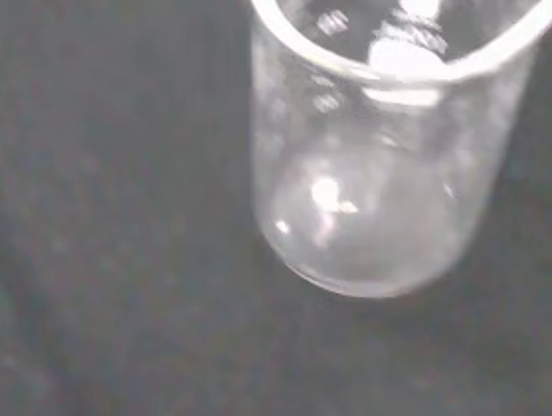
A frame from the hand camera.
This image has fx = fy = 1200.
Input: What's the camera's distance to pixel <276, 104>?
[A] 0.13 m
[B] 0.04 m
[C] 0.23 m
[D] 0.07 m
Output: [C]
Input: the depth at pixel <463, 351>?
[A] 0.41 m
[B] 0.16 m
[C] 0.26 m
[D] 0.10 m
Output: [C]
Input: From the camera's viewpoint, is pixel <343, 224> closer in than pixel <515, 50>?
[A] Yes
[B] No
Output: [B]
Input: How far into the scene is pixel <270, 349>, counting from the camera?
[A] 0.55 m
[B] 0.26 m
Output: [B]
